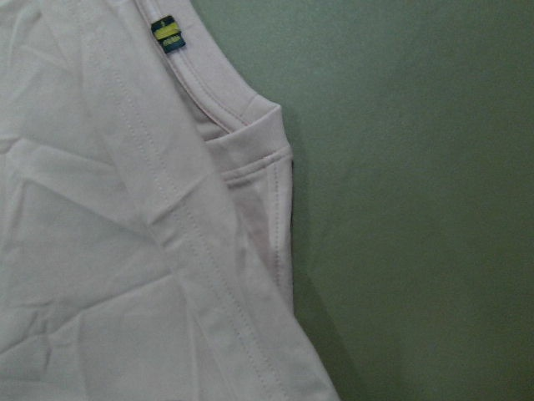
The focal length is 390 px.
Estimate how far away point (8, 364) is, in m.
0.181
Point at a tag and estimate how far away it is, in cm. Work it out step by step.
Position in the image: (165, 29)
Opposite edges: (160, 19), (175, 49)
Size in the image = √((175 - 160)² + (49 - 19)²) = 34 px
Actual size ≈ 1.7 cm
Distance from the camera = focal length × actual size / size in the image = 390 × 1.7 / 34 = 19.5 cm
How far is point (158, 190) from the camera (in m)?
0.180
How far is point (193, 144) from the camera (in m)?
0.180
